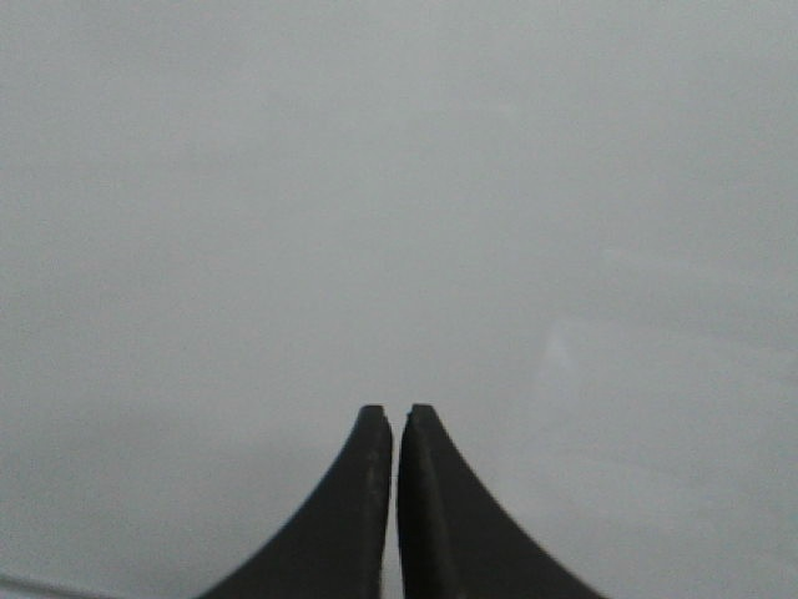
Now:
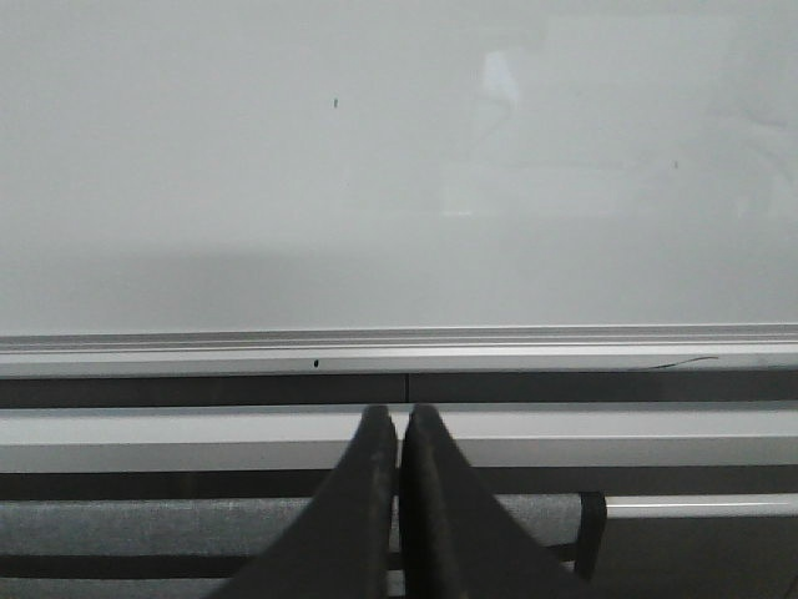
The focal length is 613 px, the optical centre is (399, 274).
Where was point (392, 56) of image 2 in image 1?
hidden
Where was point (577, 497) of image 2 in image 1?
out of view
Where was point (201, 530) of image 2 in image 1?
out of view
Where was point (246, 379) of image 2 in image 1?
out of view
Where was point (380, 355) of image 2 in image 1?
out of view
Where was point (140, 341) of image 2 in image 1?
out of view
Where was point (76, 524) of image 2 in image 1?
out of view
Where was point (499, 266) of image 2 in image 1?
out of view
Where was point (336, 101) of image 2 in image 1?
hidden
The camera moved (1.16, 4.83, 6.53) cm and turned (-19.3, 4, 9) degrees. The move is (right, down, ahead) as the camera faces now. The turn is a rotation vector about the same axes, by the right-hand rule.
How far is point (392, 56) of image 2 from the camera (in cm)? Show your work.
In image 1: hidden, so can't triangulate
Estimated depth ≈ 16.9 cm
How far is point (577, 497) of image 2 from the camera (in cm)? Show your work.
In image 1: out of view, so can't triangulate
Estimated depth ≈ 27.9 cm
